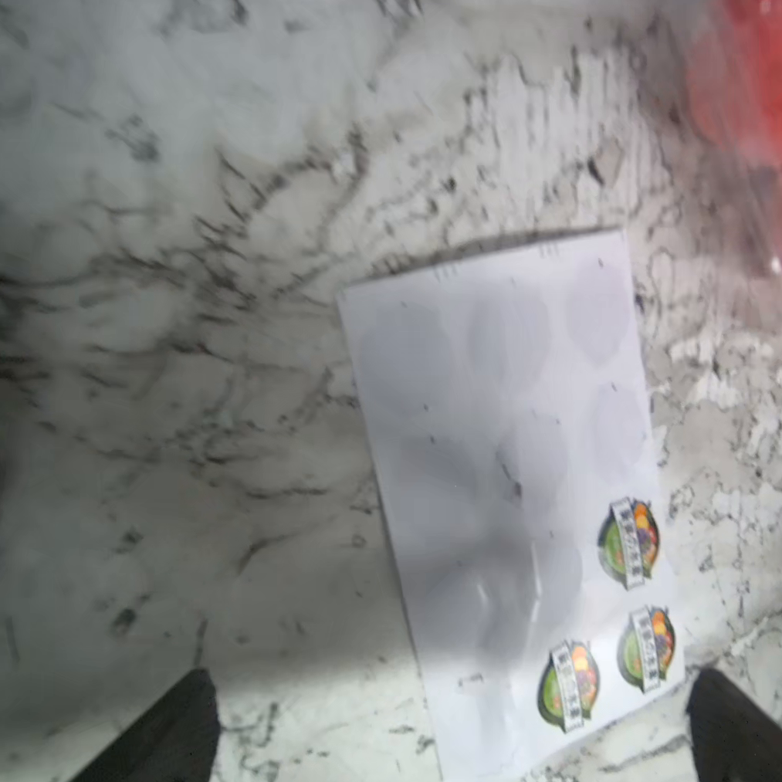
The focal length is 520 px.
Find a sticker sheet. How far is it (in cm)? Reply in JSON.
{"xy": [495, 346], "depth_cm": 12.1}
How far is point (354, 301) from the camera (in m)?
0.112
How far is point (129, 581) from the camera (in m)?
0.107
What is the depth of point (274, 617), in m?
0.115
